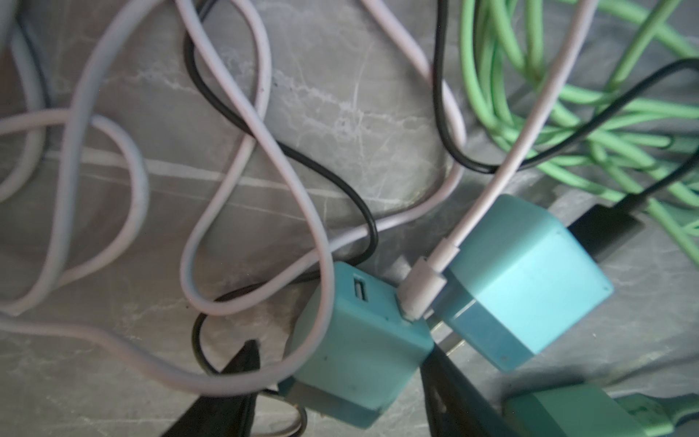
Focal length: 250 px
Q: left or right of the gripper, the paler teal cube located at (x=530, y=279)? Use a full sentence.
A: In this image, the paler teal cube located at (x=530, y=279) sits on the gripper's right.
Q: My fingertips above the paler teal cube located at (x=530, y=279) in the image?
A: No.
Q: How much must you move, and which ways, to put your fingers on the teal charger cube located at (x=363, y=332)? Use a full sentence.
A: For the tool tip to get to the teal charger cube located at (x=363, y=332), move it 0.8 cm to the right, 2.3 cm up and 0.9 cm back.
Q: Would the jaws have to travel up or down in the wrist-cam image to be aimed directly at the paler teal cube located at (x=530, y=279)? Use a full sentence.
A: In the camera picture, the vertical way to aim at the paler teal cube located at (x=530, y=279) is up.
